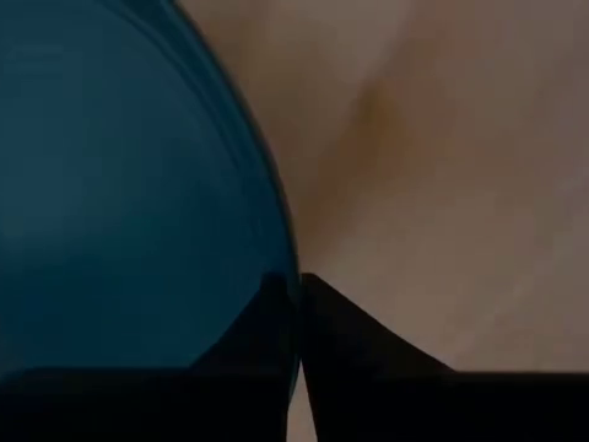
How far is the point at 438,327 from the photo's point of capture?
0.182 meters

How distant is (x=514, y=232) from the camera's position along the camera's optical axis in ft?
0.525

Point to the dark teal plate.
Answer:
[75,184]

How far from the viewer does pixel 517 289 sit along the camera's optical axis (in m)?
0.168

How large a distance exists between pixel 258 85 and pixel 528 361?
164 millimetres

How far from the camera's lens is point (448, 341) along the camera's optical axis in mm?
184

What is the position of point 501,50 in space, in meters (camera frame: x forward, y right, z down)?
(0.139, 0.069, -0.057)

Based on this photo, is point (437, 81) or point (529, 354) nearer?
point (437, 81)

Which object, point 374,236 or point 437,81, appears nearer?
point 437,81

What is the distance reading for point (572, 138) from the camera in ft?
0.473

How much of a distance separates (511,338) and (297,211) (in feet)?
0.348

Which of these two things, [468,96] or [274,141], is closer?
[468,96]

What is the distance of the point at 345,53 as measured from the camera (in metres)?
0.150

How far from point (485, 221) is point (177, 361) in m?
0.131

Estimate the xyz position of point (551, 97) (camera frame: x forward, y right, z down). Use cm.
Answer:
(14.1, 8.6, -4.2)

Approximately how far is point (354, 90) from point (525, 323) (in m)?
0.120

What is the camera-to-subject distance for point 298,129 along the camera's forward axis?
16.5 centimetres

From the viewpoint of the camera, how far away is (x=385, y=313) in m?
0.186
